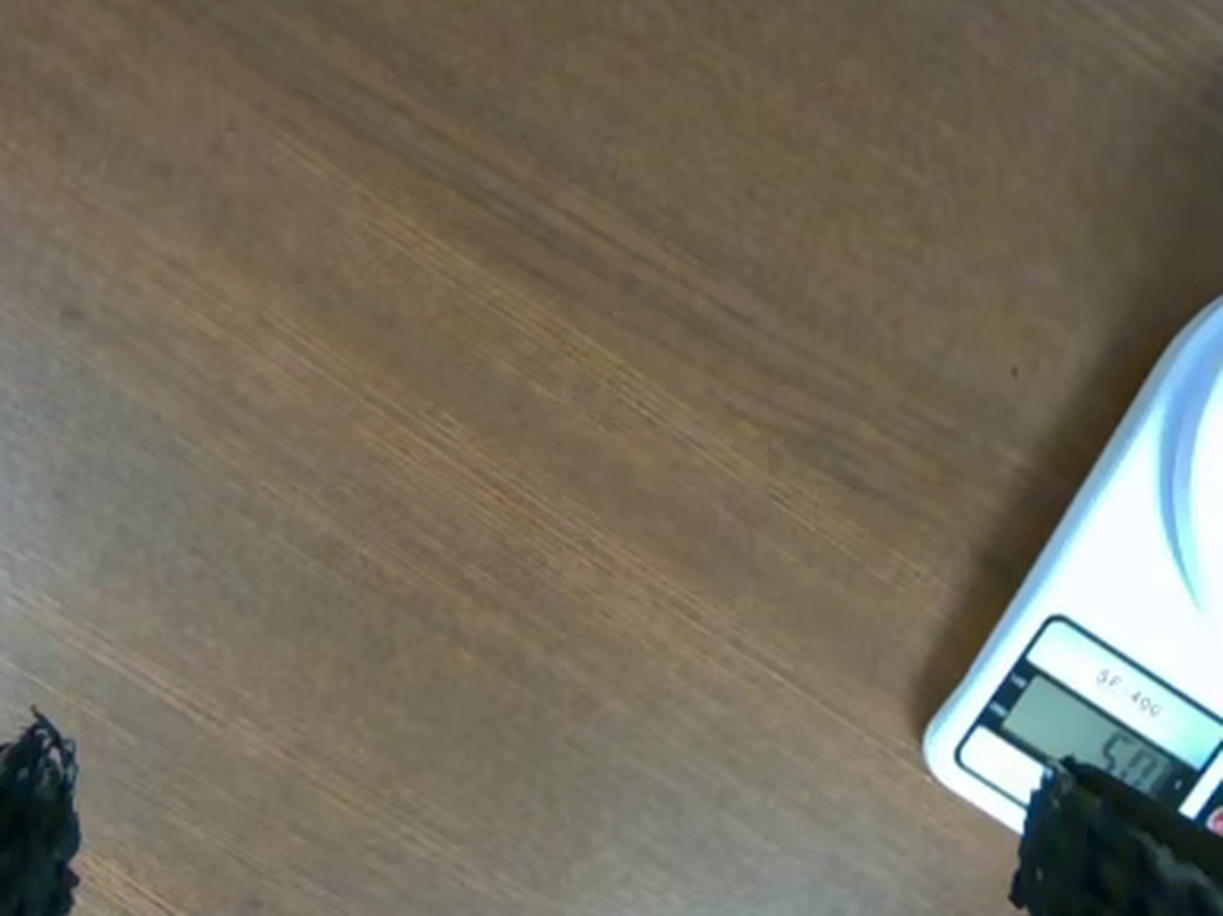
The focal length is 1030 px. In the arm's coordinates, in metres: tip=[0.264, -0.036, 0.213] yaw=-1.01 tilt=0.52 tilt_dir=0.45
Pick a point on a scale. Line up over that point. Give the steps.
Scale: pixel (1192, 668)
Going straight down, the gripper lands at: (517, 603)
Error right in the image ≈ 0.203 m
Error up in the image ≈ -0.017 m
Image right, in the arm's axes = (cos(yaw), sin(yaw)) = (cos(-1.01), sin(-1.01)) = (0.532, -0.847)
Image up, in the arm's axes = (-sin(yaw), cos(yaw)) = (0.847, 0.532)
Move = error right × image right + error up × image up = 0.203 × (0.532, -0.847) + (-0.017) × (0.847, 0.532) = (0.094, -0.181) m
New position = tip + move = (0.264, -0.036) + (0.094, -0.181) = (0.358, -0.217) m
Length of the move = √(0.094² + (-0.181)²) = 0.204 m
Lined up to begin with (within 0.02 m)? 0.204 ≥ 0.02, so no
